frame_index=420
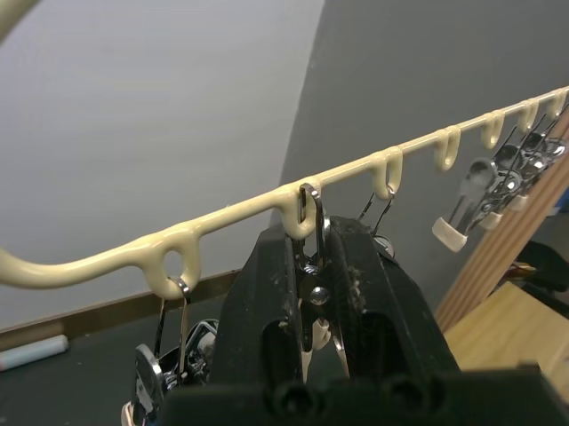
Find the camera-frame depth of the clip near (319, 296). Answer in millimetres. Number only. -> 90
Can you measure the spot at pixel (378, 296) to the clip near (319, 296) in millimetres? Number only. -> 26
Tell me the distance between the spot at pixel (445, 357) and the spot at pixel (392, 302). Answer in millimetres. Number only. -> 12
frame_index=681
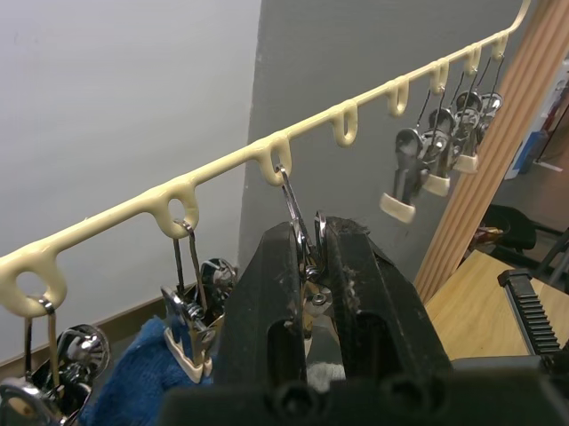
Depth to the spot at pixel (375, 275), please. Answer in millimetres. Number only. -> 74
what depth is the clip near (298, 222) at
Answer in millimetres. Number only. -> 100
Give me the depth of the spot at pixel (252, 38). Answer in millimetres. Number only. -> 890
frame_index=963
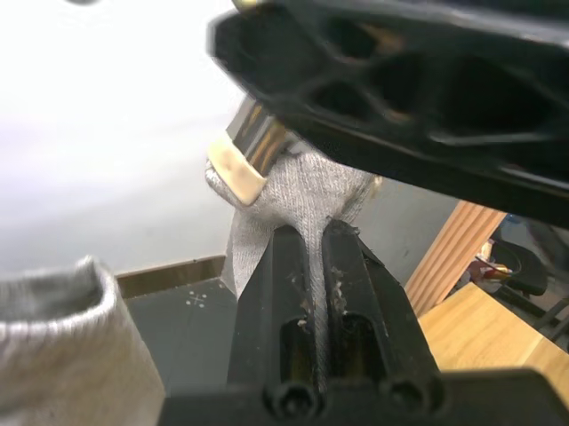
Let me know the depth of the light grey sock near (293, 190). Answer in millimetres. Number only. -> 89
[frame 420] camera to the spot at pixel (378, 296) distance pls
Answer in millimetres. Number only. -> 67
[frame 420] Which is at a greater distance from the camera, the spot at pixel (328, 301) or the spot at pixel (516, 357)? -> spot at pixel (516, 357)
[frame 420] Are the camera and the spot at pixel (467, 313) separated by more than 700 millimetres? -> No
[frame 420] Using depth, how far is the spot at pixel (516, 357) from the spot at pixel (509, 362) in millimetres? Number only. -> 18
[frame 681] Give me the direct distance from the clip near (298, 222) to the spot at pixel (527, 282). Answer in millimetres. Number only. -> 142
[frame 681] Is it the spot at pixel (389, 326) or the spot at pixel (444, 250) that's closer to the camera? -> spot at pixel (389, 326)
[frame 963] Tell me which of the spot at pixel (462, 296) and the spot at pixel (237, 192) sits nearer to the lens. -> spot at pixel (237, 192)
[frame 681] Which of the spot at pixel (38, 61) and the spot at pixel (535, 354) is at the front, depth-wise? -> spot at pixel (535, 354)
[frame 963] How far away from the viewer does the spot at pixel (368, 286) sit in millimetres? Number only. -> 68
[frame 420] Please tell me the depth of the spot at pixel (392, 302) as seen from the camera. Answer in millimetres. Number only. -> 65
